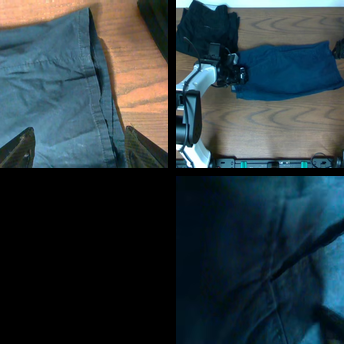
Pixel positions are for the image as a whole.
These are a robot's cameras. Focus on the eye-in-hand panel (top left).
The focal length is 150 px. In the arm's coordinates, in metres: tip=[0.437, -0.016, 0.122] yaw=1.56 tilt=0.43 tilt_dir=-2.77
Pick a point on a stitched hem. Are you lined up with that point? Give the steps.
Stitched hem: at (93, 93)
Where the gripper would land: (93, 103)
Gap right in the image ≈ 0.000 m
Gap up in the image ≈ 0.015 m
Image right, in the arm's axes = (cos(yaw), sin(yaw)) = (cos(1.56), sin(1.56)) = (0.011, 1.000)
Image up, in the arm's axes = (-sin(yaw), cos(yaw)) = (-1.000, 0.011)
Move = gap right × image right + gap up × image up = 0.000 × (0.011, 1.000) + 0.015 × (-1.000, 0.011) = (-0.015, 0.000) m
Target = tip + move = (0.437, -0.016) + (-0.015, 0.000) = (0.422, -0.016) m
Length of the move = √((-0.015)² + 0.000²) = 0.015 m
Lined up (within 0.02 m)? 0.015 < 0.02, so yes
